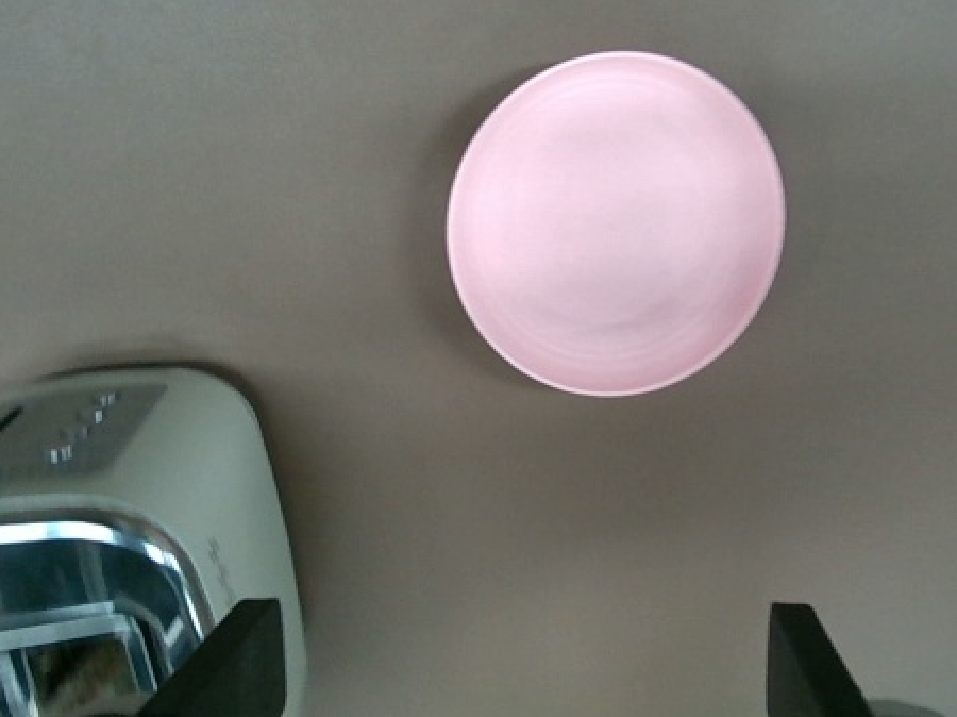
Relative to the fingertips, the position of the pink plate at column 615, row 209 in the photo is higher.
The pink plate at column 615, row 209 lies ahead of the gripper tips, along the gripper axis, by 337 millimeters.
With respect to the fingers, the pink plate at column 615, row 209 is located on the right.
